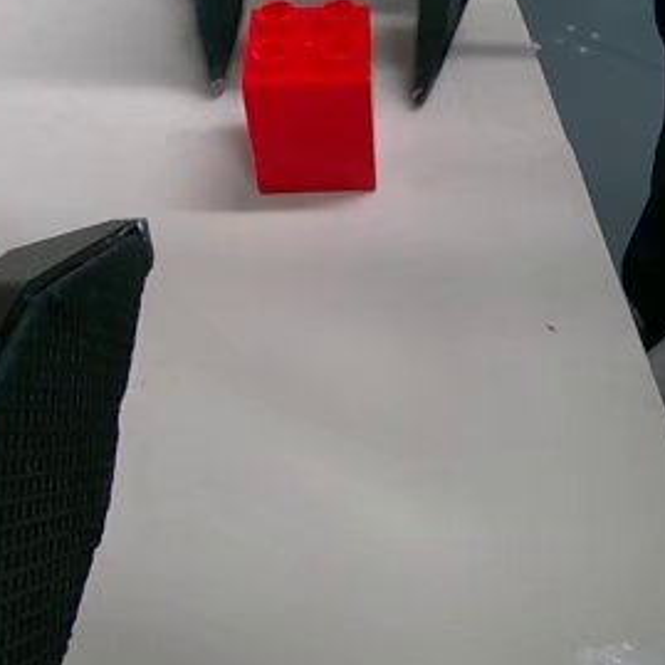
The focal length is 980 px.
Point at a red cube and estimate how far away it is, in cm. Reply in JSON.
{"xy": [307, 95], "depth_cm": 22.2}
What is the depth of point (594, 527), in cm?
17.8
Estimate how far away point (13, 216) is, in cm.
23.6
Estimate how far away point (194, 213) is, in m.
0.237
